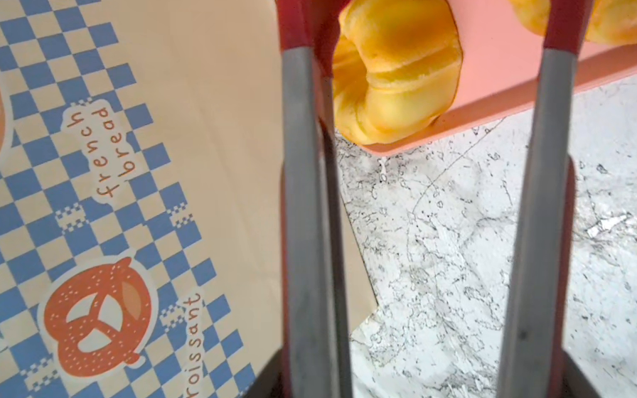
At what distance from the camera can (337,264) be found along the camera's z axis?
0.09 metres

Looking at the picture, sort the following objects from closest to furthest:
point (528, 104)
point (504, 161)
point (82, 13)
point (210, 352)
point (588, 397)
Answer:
point (588, 397) → point (528, 104) → point (504, 161) → point (82, 13) → point (210, 352)

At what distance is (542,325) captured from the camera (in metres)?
0.08

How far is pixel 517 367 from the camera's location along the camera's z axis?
80 millimetres

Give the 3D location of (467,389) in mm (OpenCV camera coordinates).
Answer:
(107, 124, 348)

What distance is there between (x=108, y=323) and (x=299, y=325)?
237 millimetres

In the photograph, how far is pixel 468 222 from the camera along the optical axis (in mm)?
280

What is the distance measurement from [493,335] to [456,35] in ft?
0.59

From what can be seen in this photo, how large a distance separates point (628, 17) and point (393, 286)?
10.36 inches

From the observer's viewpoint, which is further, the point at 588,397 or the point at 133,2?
the point at 133,2

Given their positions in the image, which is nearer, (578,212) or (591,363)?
(578,212)

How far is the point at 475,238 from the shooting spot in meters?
0.28

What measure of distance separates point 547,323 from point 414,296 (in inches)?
11.06

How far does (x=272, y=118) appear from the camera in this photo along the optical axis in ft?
1.15

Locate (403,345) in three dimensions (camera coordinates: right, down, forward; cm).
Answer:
(7.0, 10.5, 39.3)

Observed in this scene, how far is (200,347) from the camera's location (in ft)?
1.07

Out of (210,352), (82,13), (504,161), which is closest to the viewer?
(504,161)

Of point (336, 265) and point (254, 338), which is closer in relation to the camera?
point (336, 265)

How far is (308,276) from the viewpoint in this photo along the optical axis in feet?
0.29

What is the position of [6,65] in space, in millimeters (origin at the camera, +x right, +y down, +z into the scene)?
(-155, -67, 276)

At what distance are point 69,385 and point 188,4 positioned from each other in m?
0.21

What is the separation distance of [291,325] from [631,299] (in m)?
0.20

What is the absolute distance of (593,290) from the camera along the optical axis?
0.748 feet
